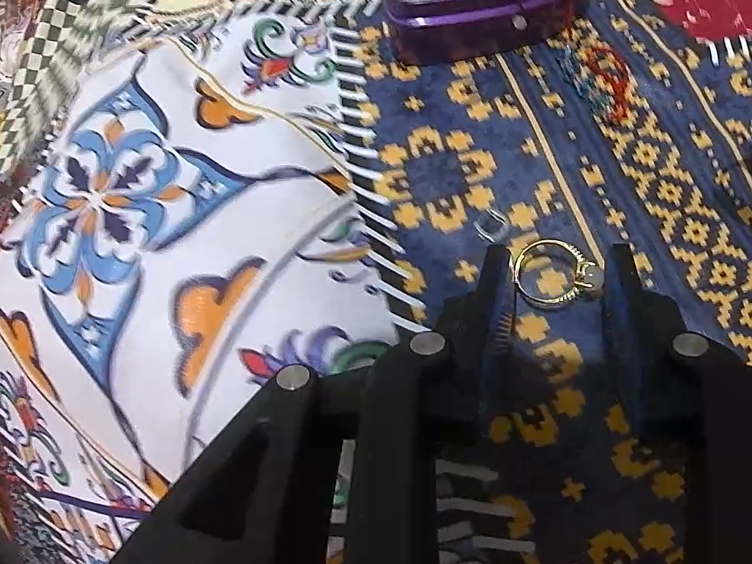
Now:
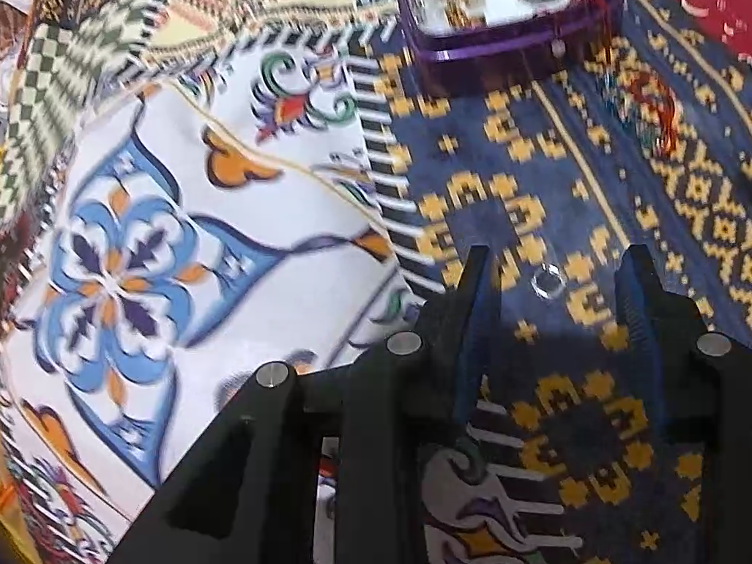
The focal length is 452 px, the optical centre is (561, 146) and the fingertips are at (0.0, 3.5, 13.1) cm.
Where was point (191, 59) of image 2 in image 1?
[192, 23]
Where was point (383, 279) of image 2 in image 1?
[338, 208]
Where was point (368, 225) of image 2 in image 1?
[333, 166]
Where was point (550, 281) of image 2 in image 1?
[493, 225]
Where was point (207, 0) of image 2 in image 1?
out of view
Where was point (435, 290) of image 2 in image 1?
[386, 225]
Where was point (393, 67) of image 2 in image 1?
[372, 38]
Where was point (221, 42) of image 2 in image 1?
[220, 9]
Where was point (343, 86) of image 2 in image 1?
[325, 52]
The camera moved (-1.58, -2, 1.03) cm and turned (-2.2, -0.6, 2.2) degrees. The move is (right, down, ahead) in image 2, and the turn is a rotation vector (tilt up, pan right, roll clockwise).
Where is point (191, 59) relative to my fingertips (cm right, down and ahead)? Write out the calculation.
Match in image 1: (192, 23)
Lens distortion: too large to triangulate
Depth by eye ≈ 14.4 cm
Right of the camera ≈ -16.1 cm
Down from the camera ≈ -3.8 cm
From the fingertips = (right, down, depth) - fingertips = (-16.1, -3.8, 14.4) - (0.0, 3.5, 13.1) = (-16.1, -7.3, 1.3) cm
Between the fingers? no
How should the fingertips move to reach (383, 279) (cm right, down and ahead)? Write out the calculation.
Match in image 1: (338, 208)
Lens distortion: large, but it has little effect on this depth
Without the rotation = (338, 208) rotated by (2.2, 0.6, -2.2) degrees = (347, 198)
Parallax in y = 198 - 279 = -81 px
Pixels from centre = 198 - 146 = 52 px
Depth = (focal length * move down - pixels from centre * move ahead) / parallax = (452 * (-2) - 52 * 1.03) / (-81) = (-904 - 53.56) / (-81) = -957.56 / (-81) = 11.8 cm
Right of the camera ≈ -5.1 cm
Down from the camera ≈ 3.8 cm
From the fingertips = (right, down, depth) - fingertips = (-5.1, 3.8, 11.8) - (0.0, 3.5, 13.1) = (-5.1, 0.3, -1.3) cm
Between the fingers? no
